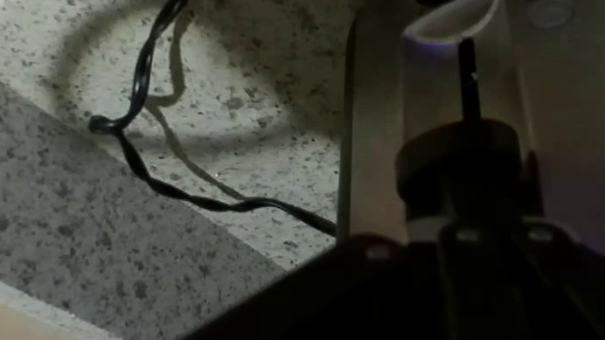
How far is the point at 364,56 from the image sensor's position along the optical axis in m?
0.261

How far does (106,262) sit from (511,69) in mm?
269

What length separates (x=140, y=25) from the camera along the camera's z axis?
0.323 metres

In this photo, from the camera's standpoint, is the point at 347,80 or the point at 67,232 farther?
the point at 67,232

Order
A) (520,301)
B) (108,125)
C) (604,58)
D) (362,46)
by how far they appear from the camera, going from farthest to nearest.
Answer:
(108,125), (362,46), (604,58), (520,301)

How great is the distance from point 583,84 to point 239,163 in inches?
10.09

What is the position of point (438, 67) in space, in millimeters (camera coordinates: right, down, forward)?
(49, -37, 224)

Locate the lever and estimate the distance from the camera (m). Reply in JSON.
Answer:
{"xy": [456, 147], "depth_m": 0.166}

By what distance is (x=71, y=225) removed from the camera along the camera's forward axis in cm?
37.1

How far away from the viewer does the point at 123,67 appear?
34.7 cm

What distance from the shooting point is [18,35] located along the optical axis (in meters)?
0.337

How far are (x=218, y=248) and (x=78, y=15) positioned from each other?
193 millimetres

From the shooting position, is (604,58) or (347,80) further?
(347,80)

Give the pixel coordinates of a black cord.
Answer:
[144,74]

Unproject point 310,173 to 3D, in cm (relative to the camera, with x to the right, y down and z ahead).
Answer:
(0.6, 0.2, 40.6)

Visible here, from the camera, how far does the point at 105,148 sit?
0.401m

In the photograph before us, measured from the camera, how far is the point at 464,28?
0.741 feet

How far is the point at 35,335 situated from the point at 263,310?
29.1cm

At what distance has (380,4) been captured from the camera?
267 millimetres
